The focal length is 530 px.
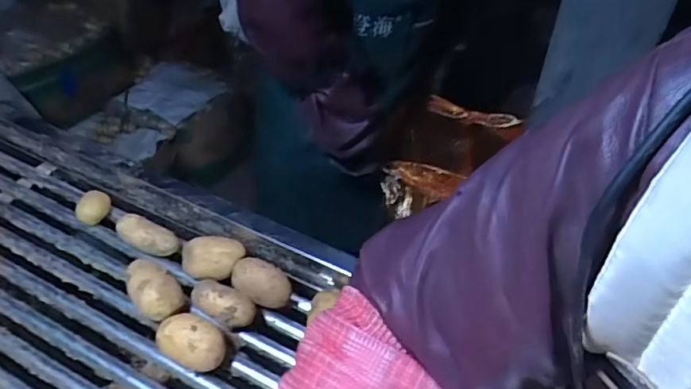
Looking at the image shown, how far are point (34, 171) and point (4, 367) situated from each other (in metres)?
0.287

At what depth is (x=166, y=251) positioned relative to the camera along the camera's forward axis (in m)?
0.609

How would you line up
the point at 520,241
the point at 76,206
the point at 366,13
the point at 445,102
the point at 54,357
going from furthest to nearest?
the point at 445,102
the point at 366,13
the point at 76,206
the point at 54,357
the point at 520,241

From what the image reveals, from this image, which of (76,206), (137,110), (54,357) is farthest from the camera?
(137,110)

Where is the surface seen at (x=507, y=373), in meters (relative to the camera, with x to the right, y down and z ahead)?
(0.088, 0.098, 0.288)

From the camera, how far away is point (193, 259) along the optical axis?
0.574 m

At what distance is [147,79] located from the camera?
1643 mm

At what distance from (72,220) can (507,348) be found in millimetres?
567

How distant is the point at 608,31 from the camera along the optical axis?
1.734ft

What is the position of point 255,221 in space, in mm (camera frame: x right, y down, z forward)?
(-102, 31, 596)

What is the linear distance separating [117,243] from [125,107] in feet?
3.567

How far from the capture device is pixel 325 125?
781 mm

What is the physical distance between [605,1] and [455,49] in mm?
478

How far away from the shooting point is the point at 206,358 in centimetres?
50.4

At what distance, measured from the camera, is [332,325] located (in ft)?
1.142

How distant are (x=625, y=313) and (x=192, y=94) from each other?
5.205ft

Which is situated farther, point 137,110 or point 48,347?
point 137,110

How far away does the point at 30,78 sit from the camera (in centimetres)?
144.5

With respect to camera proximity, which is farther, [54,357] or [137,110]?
[137,110]

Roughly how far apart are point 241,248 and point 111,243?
0.174 meters

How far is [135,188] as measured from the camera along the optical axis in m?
0.654

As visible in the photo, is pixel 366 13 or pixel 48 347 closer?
pixel 48 347

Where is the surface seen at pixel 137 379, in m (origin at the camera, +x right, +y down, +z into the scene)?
(-0.206, 0.182, 0.522)
